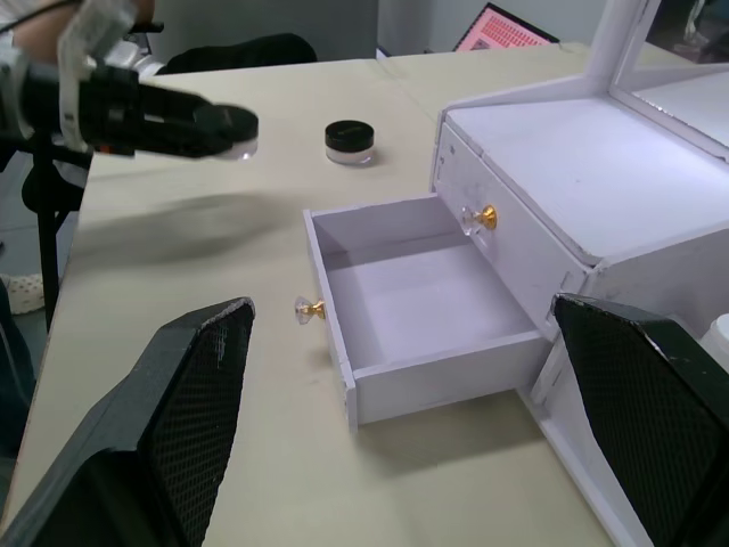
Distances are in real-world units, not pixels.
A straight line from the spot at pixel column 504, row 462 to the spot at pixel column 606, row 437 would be 18.9 centimetres long.
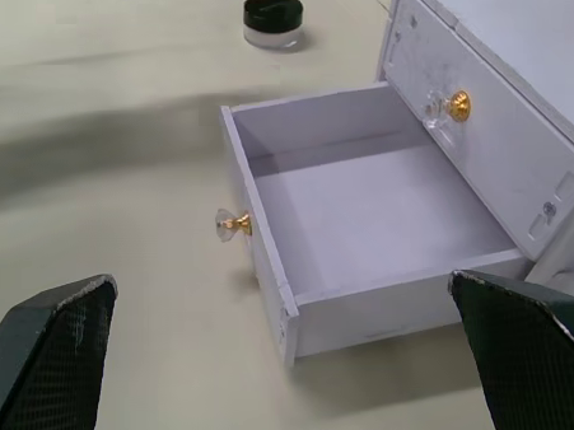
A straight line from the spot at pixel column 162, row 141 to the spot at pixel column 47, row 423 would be 31.7 centimetres long.
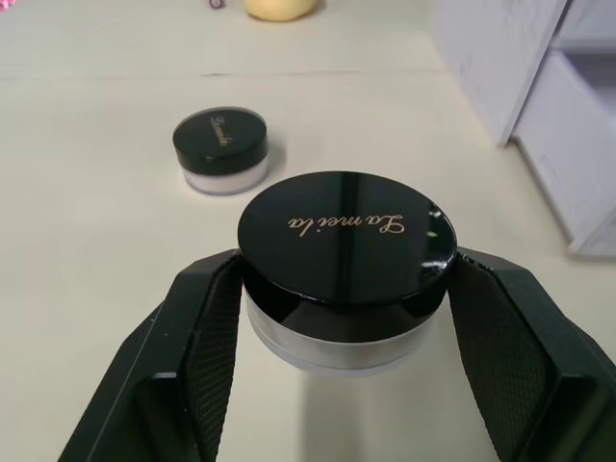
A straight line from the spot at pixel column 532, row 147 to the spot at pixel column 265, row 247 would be 20.1 centimetres long.
